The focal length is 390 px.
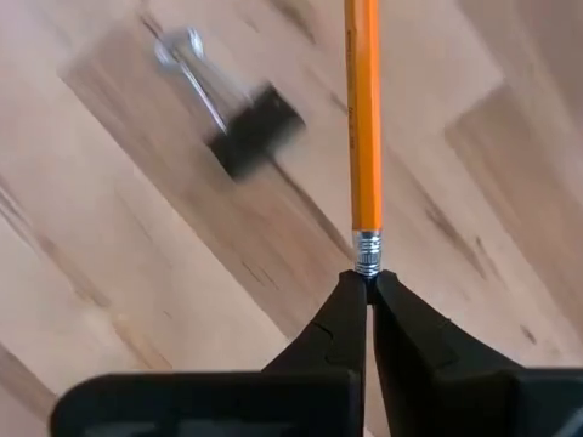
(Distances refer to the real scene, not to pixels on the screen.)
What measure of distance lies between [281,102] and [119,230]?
7.8 centimetres

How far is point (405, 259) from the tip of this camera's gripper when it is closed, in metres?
0.054

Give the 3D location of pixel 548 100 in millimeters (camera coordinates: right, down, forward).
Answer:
(101, -47, 143)

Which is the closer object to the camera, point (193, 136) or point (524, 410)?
point (524, 410)

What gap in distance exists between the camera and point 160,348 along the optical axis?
165mm

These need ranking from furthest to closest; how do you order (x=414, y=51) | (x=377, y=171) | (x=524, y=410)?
(x=414, y=51), (x=377, y=171), (x=524, y=410)

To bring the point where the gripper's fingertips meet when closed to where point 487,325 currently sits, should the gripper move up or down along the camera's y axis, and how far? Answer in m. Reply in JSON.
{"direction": "down", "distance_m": 0.027}

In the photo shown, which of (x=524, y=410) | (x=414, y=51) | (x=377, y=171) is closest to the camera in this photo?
(x=524, y=410)

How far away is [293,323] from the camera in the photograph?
161mm

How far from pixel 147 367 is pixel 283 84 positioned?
125 mm

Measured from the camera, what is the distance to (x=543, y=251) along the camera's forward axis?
0.502 ft

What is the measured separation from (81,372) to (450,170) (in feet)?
0.553

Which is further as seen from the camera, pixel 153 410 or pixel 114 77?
pixel 114 77

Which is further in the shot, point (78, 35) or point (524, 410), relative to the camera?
point (78, 35)

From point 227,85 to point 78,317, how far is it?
10.8 cm

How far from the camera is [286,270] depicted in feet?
0.518

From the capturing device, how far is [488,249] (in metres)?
0.154

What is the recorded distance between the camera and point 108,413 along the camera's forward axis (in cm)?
3.8

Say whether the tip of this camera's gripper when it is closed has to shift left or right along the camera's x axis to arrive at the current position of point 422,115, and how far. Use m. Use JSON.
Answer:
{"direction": "right", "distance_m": 0.027}

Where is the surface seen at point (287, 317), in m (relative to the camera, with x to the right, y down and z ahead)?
(-0.001, 0.040, 0.161)

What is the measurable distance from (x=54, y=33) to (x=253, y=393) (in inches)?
6.24

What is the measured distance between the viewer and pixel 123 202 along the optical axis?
0.510ft

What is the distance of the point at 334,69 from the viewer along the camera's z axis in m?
0.145

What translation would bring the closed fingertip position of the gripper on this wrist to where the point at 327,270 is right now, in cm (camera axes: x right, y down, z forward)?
(-0.8, 0.2, 5.0)

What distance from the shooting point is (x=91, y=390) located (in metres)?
0.037

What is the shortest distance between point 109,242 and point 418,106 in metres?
0.129

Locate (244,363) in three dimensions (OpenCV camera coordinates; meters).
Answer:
(-0.019, 0.060, 0.165)
